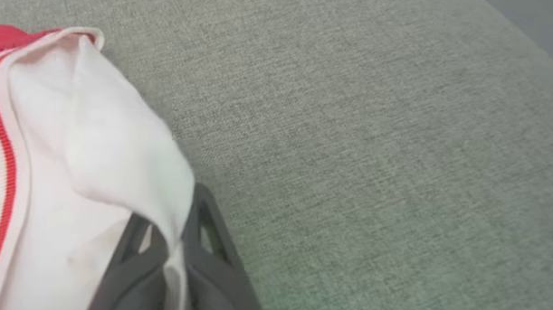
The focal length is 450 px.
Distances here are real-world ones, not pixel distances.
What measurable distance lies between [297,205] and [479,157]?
7.5cm

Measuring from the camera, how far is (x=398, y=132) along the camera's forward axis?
20.1 centimetres

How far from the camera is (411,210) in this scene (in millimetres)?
182

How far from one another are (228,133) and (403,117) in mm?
74

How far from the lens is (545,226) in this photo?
0.18 metres

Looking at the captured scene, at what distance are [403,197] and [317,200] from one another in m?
0.03

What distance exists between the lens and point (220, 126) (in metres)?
0.19

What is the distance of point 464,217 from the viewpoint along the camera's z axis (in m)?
0.18

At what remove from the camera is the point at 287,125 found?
0.653 feet

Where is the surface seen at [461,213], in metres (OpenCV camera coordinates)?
(0.065, 0.021, 0.183)

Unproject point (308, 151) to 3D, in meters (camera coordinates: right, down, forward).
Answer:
(0.012, -0.002, 0.192)

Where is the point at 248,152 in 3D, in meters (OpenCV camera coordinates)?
(-0.012, -0.001, 0.188)

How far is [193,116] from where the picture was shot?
0.20 metres

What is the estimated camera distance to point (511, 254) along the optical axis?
17.6cm

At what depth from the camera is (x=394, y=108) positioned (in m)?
0.21

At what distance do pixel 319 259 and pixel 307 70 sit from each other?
0.09 meters
